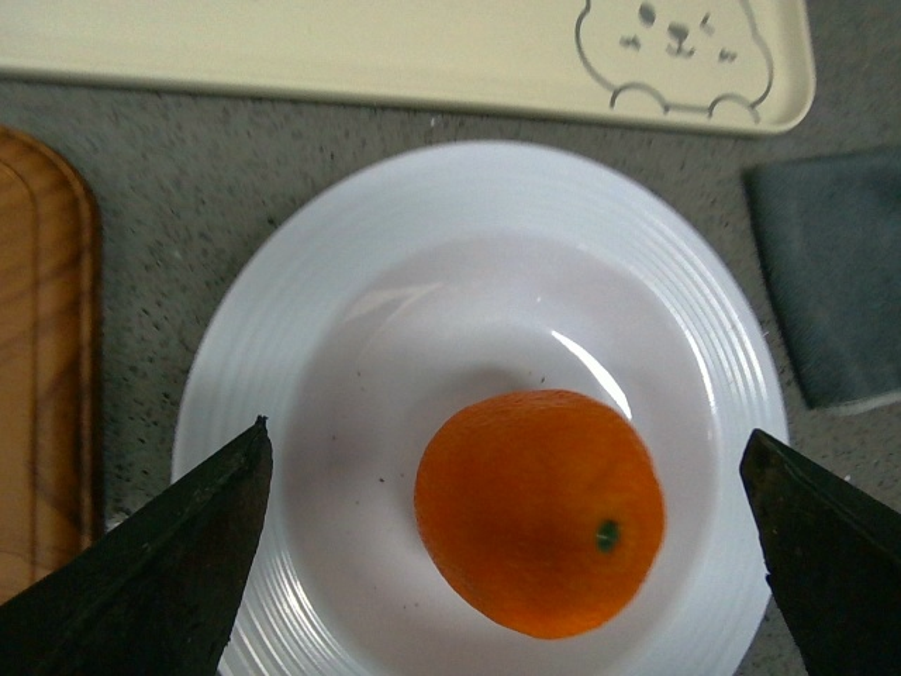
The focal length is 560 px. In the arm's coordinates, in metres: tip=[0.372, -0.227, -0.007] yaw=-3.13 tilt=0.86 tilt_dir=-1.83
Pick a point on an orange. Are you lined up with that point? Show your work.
Orange: pixel (539, 499)
Spot straight below the gripper: (408, 473)
Error right in the image ≈ 0.024 m
Error up in the image ≈ -0.007 m
Image right, in the arm's axes = (cos(yaw), sin(yaw)) = (cos(-3.13), sin(-3.13)) = (-1.000, -0.012)
Image up, in the arm's axes = (-sin(yaw), cos(yaw)) = (0.012, -1.000)
Move = error right × image right + error up × image up = 0.024 × (-1.000, -0.012) + (-0.007) × (0.012, -1.000) = (-0.024, 0.007) m
Target = tip + move = (0.372, -0.227) + (-0.024, 0.007) = (0.348, -0.220) m
Distance to move = √((-0.024)² + 0.007²) = 0.025 m
Lined up (within 0.02 m)? 0.025 ≥ 0.02, so no
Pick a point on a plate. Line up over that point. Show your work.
Plate: pixel (461, 273)
Spot straight below the gripper: (408, 473)
Error right in the image ≈ 0.019 m
Error up in the image ≈ 0.072 m
Image right, in the arm's axes = (cos(yaw), sin(yaw)) = (cos(-3.13), sin(-3.13)) = (-1.000, -0.012)
Image up, in the arm's axes = (-sin(yaw), cos(yaw)) = (0.012, -1.000)
Move = error right × image right + error up × image up = 0.019 × (-1.000, -0.012) + 0.072 × (0.012, -1.000) = (-0.018, -0.072) m
Target = tip + move = (0.372, -0.227) + (-0.018, -0.072) = (0.354, -0.299) m
Distance to move = √((-0.018)² + (-0.072)²) = 0.074 m
Lined up before moving (within 0.02 m)? 0.074 ≥ 0.02, so no
